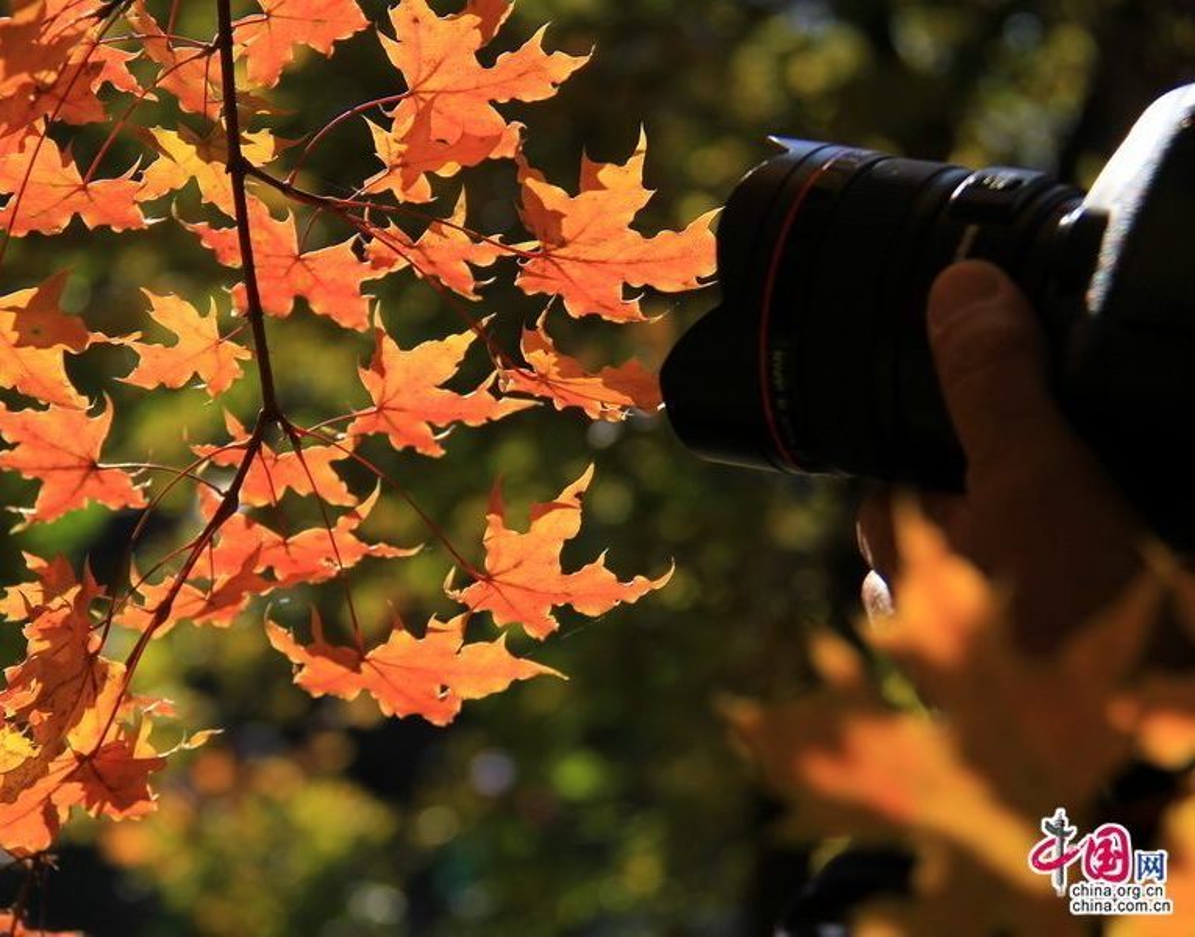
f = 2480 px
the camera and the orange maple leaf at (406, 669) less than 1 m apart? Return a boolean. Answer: true
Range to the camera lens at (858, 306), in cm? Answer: about 64.9 cm
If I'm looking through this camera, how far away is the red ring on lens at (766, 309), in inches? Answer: about 26.2 in
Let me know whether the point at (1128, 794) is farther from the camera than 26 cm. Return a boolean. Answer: true
